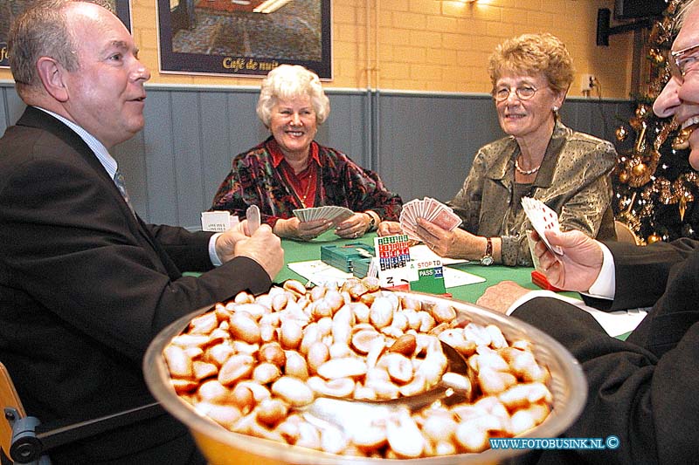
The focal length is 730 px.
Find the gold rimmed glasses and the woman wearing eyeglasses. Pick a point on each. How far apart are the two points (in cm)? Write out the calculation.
Gold rimmed glasses: pixel (518, 92), depth ≈ 175.6 cm
Woman wearing eyeglasses: pixel (526, 163), depth ≈ 180.5 cm
Gap in the image plane ≈ 17.0 cm
Depth gap = 180.5 − 175.6 = 4.9 cm
Distance = √(gap in the image plane² + depth gap²) = √(17.0² + 4.9²) = 17.7 cm
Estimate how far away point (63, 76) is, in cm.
122.2
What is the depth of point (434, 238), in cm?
154.1
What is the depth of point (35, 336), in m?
1.078
